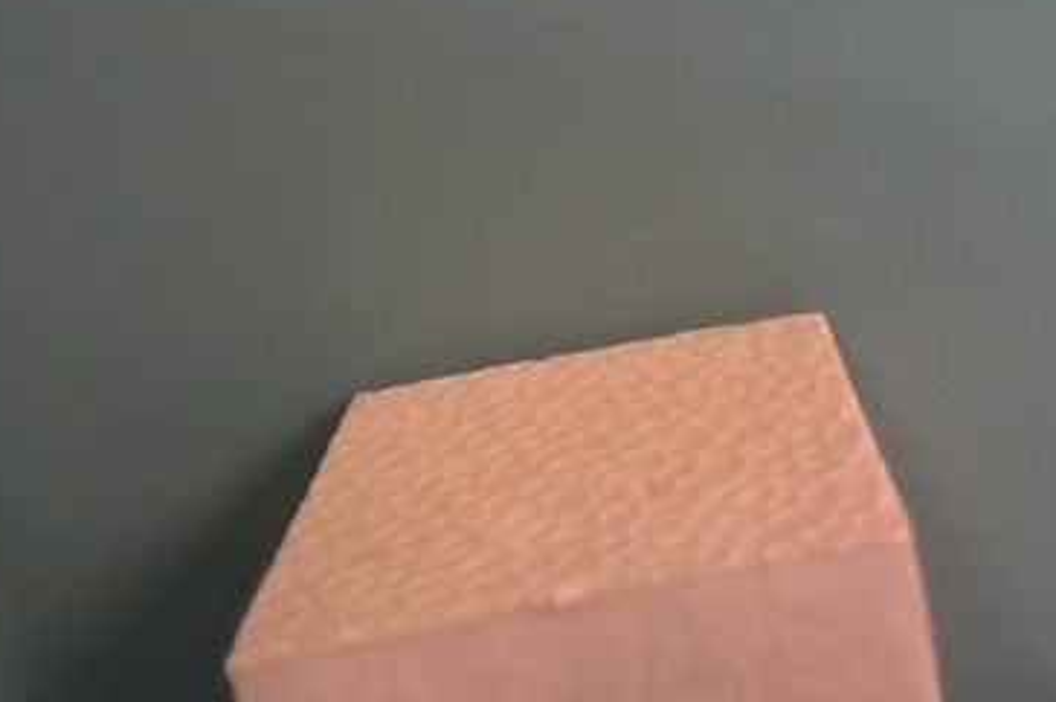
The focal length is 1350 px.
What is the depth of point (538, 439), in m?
0.145
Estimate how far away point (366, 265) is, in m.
0.172
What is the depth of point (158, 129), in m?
0.169
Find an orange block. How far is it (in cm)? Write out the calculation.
Pixel: (596, 596)
Endpoints: (227, 668), (917, 573)
Size in the image = sqrt((917 - 227)^2 + (668 - 573)^2) = 697 px
True size: about 5.9 cm
Distance from the camera = focal length * true size / size in the image = 1350 * 5.9 / 697 = 11.4 cm
